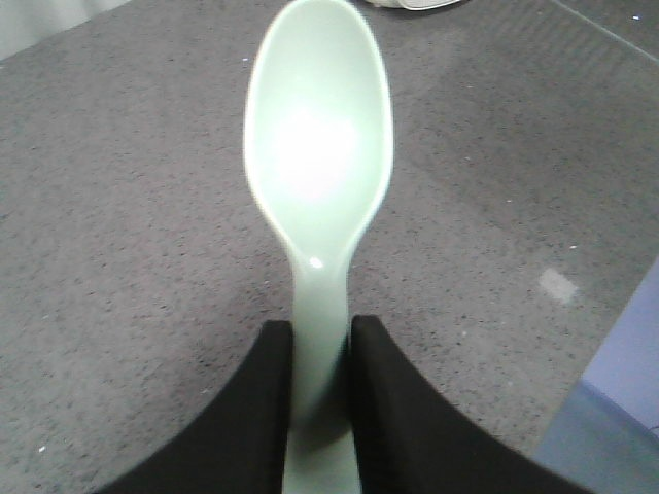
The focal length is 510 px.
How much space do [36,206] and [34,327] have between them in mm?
116

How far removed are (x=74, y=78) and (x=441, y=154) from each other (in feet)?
1.311

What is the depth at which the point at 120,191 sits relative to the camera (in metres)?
0.476

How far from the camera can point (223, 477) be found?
6.1 cm

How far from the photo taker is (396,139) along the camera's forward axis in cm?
55.1

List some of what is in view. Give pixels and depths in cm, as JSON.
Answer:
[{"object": "mint-green spoon", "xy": [320, 154], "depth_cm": 12.9}, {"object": "speckled grey countertop", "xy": [125, 258], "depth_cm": 44.1}]

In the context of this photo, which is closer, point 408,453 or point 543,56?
point 408,453

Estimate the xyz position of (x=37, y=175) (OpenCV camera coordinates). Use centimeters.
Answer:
(-26.0, -4.5, 47.5)

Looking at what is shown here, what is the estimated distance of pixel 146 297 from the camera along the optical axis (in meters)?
0.425

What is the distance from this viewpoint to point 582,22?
2.314ft

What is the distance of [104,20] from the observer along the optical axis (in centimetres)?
60.3

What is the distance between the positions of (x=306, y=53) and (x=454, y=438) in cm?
10.5

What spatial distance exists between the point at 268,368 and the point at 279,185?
49 millimetres

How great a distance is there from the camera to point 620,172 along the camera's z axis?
566 mm

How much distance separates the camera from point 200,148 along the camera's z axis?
514 millimetres

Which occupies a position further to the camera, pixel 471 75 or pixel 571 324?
pixel 471 75

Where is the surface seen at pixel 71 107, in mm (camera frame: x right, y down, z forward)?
(-251, -119, 523)

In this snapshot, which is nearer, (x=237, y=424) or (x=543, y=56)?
(x=237, y=424)
